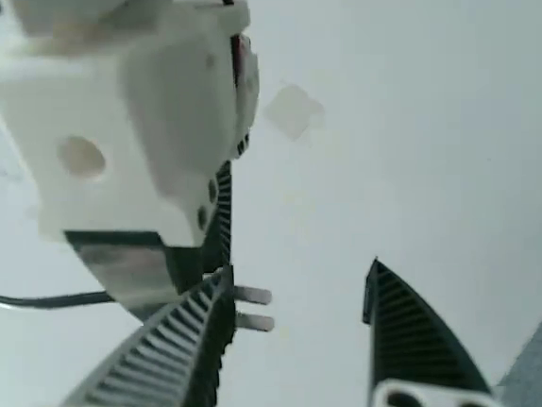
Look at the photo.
depth excess of point (485, 57) over point (143, 197): 16.7 inches.
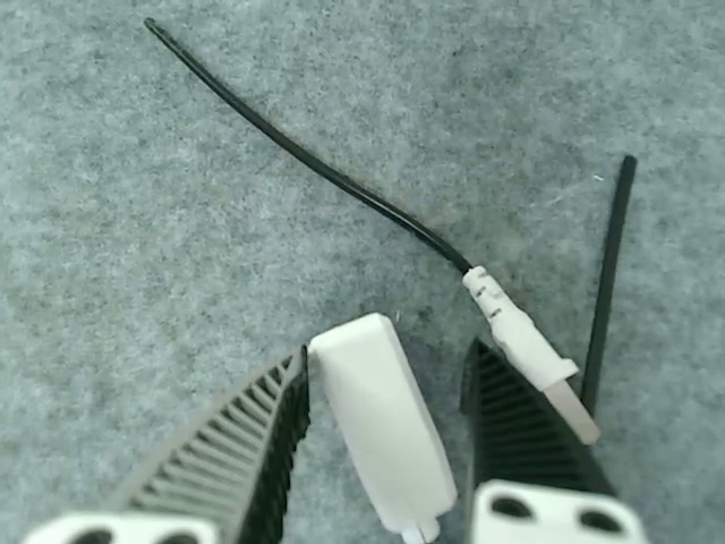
depth excess of point (144, 264) over point (263, 427): 2.3 inches.
